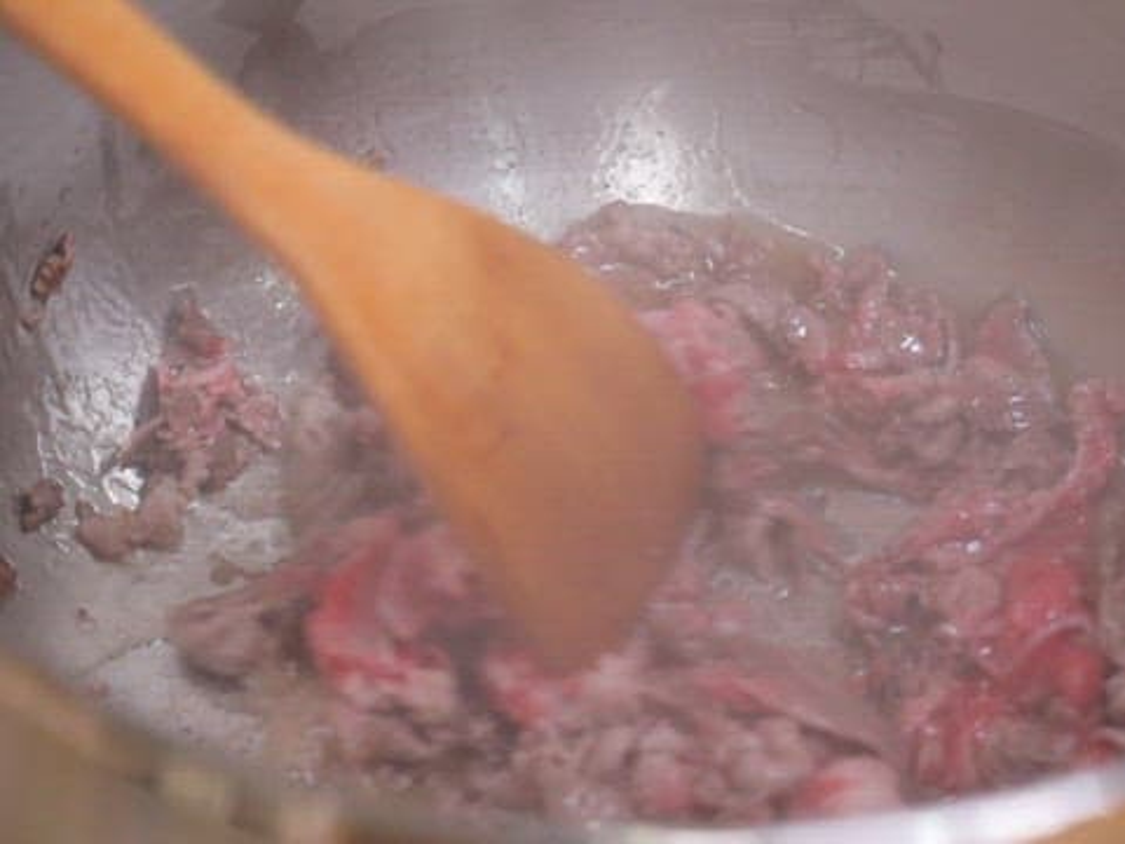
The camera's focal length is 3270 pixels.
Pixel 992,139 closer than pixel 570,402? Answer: No
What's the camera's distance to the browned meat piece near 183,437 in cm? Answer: 51.4 centimetres
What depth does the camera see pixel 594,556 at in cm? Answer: 47.4 centimetres
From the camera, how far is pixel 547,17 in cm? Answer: 55.3 centimetres
